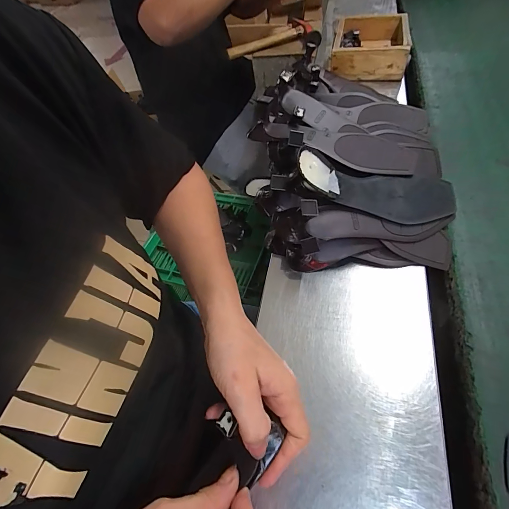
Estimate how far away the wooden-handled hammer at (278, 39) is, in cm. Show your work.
Edge pixels: (230, 59), (311, 23)
Actual size across the line of sight ~ 21.1 cm
Size in the image = sqrt((311 - 230)**2 + (59 - 23)**2) = 89 px
Focal length ~ 310 px
Distance from the camera = focal length * actual size / size in the image = 310 * 21.1 / 89 = 73.5 cm
